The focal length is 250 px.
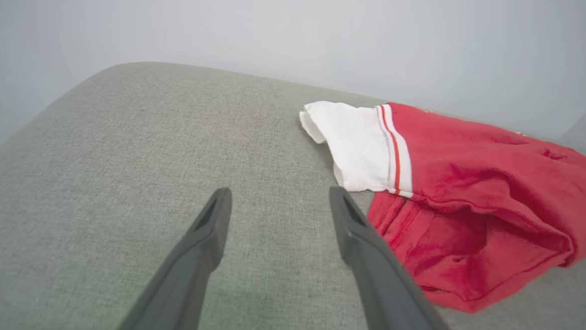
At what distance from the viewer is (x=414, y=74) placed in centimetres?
50.6

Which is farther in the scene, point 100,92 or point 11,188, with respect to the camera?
point 100,92

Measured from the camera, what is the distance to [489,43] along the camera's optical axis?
45.8 centimetres

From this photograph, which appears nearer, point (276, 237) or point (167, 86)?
point (276, 237)

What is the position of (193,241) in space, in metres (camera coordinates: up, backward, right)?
(-0.023, -0.074, -0.030)

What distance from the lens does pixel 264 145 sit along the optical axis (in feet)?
0.839

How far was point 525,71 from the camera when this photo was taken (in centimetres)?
49.6

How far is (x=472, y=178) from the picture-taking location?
0.686 feet

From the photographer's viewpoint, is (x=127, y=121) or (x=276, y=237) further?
(x=127, y=121)

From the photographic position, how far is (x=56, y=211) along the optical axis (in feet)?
0.592

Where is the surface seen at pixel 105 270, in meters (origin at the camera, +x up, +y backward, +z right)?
(-0.070, -0.160, -0.125)

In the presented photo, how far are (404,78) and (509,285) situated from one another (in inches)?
17.61

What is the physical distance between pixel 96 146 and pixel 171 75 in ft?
0.520

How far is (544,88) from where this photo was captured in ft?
1.711

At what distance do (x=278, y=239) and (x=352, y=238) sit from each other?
0.384ft

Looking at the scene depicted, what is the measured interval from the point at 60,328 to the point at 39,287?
0.109 feet

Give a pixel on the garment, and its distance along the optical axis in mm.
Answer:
(466,190), 202 mm

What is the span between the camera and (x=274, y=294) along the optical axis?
0.542 ft
